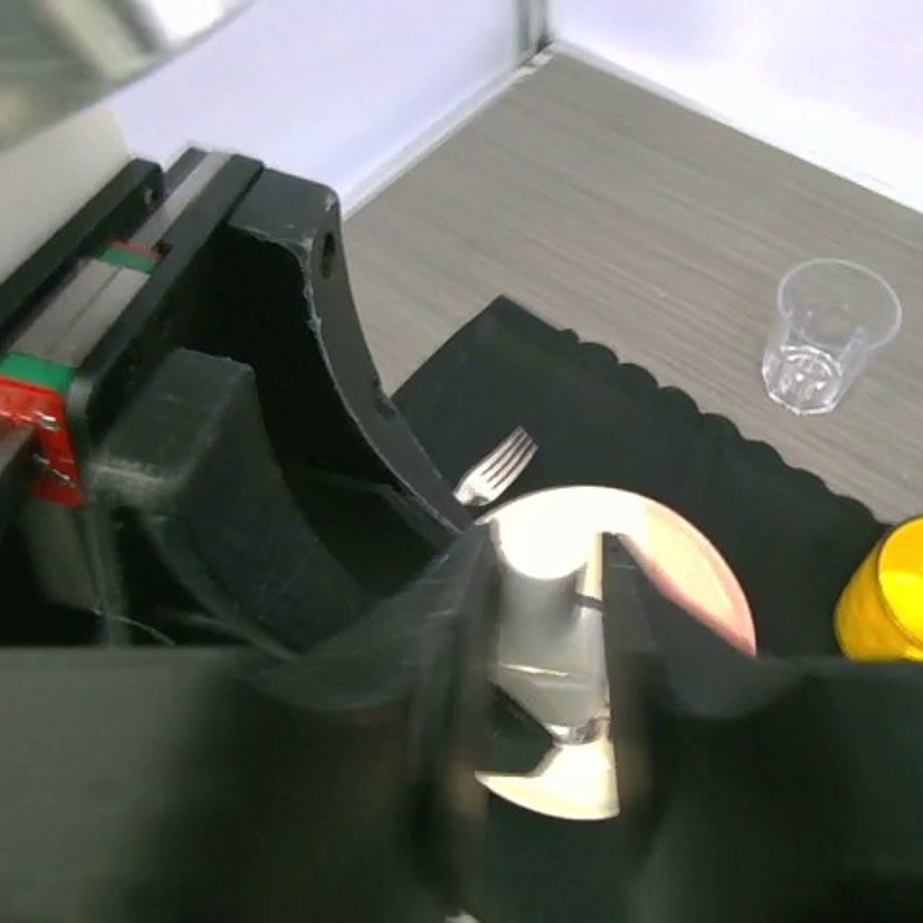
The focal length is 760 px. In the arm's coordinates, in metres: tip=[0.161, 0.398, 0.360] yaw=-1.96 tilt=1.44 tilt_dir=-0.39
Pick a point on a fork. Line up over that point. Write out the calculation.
Fork: at (502, 466)
Where the gripper would land: (544, 551)
Gap right in the picture ≈ -0.048 m
Gap up in the picture ≈ 0.220 m
Picture right, in the arm's axes = (cos(yaw), sin(yaw)) = (cos(-1.96), sin(-1.96)) = (-0.379, -0.925)
Picture up, in the arm's axes = (-sin(yaw), cos(yaw)) = (0.925, -0.379)
Move = gap right × picture right + gap up × picture up = -0.048 × (-0.379, -0.925) + 0.220 × (0.925, -0.379) = (0.222, -0.039) m
Goal = tip + move = (0.161, 0.398) + (0.222, -0.039) = (0.383, 0.359) m
Length of the move = √(0.222² + (-0.039)²) = 0.225 m
Lined up already (within 0.02 m)? 0.225 ≥ 0.02, so no
